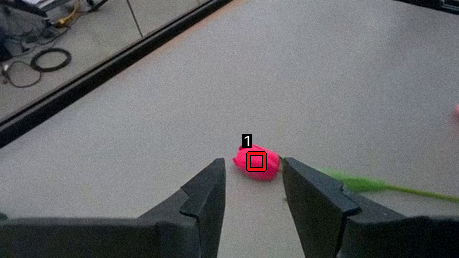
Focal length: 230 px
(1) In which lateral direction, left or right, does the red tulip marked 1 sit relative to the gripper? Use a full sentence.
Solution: To reach the red tulip marked 1, the hand has to go right.
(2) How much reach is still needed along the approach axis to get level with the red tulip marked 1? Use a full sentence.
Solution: In the gripper's forward direction, the gap from the tips to the red tulip marked 1 measures 4.3 inches.
